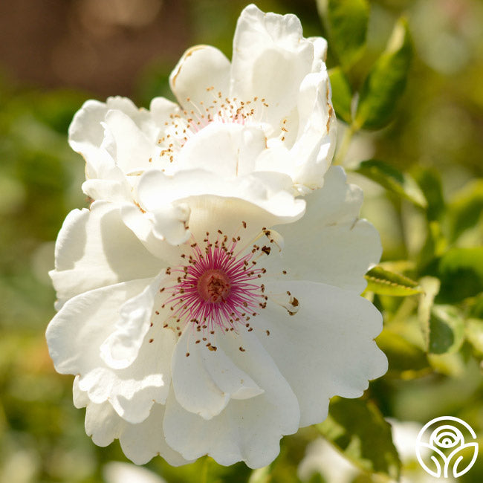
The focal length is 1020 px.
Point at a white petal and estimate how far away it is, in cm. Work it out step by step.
Position in the image: (221, 201)
Edges: (138, 195), (303, 205)
Apparent size = sqrt((303 - 138)**2 + (205 - 195)**2) = 165 px
Real size ~ 4.1 cm
Depth = focal length * real size / apparent size = 1020 * 4.1 / 165 = 25.3 cm
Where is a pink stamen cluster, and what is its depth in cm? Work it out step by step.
Position in the image: (209, 116)
Edges: (158, 140), (265, 102)
Apparent size = sqrt((265 - 158)**2 + (140 - 102)**2) = 114 px
Real size ~ 3.3 cm
Depth = focal length * real size / apparent size = 1020 * 3.3 / 114 = 29.5 cm
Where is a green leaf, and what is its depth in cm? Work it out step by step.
Position in the image: (386, 81)
Edges: (367, 128), (406, 21)
Apparent size = sqrt((406 - 367)**2 + (128 - 21)**2) = 114 px
Real size ~ 3.5 cm
Depth = focal length * real size / apparent size = 1020 * 3.5 / 114 = 31.3 cm
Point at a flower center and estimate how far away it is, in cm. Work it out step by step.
Position in the image: (216, 286)
Edges: (164, 323), (268, 252)
Apparent size = sqrt((268 - 164)**2 + (323 - 252)**2) = 126 px
Real size ~ 3.5 cm
Depth = focal length * real size / apparent size = 1020 * 3.5 / 126 = 28.3 cm
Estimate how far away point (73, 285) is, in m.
0.270
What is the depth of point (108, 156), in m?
0.263
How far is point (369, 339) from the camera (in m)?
0.270
